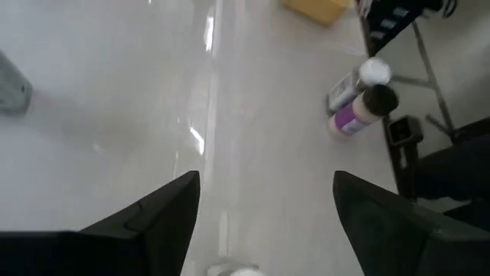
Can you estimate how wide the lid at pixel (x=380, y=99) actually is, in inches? roughly 1.8 in
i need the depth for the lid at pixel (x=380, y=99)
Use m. roughly 0.348 m
